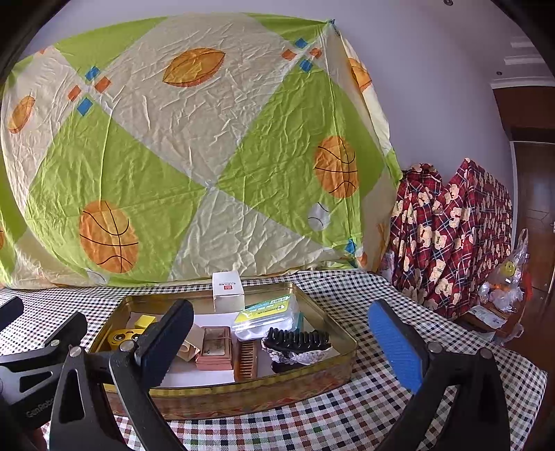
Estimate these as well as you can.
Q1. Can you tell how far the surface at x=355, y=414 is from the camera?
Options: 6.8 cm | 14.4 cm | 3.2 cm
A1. 14.4 cm

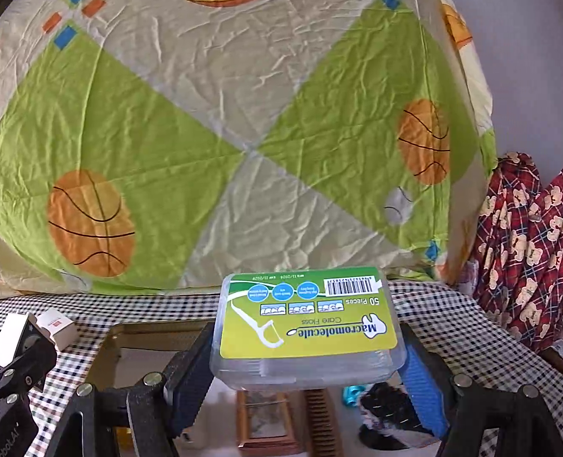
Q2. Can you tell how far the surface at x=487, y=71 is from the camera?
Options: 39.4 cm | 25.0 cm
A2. 39.4 cm

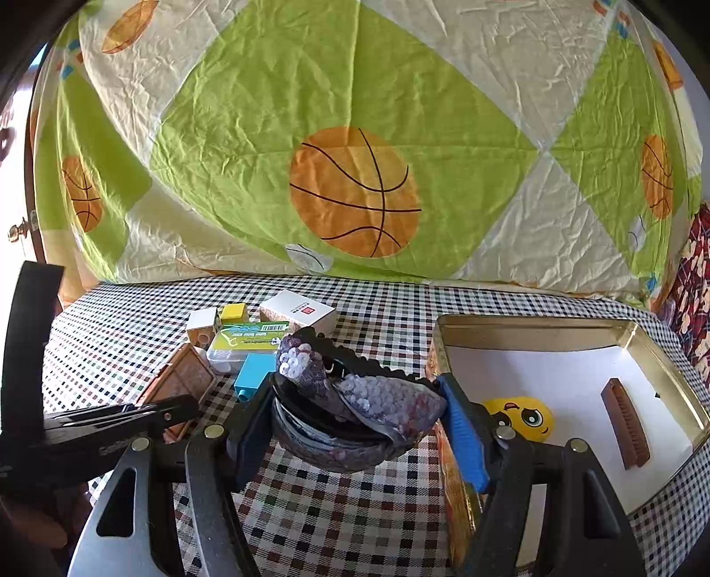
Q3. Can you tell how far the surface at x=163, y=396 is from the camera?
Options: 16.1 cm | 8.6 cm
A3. 16.1 cm

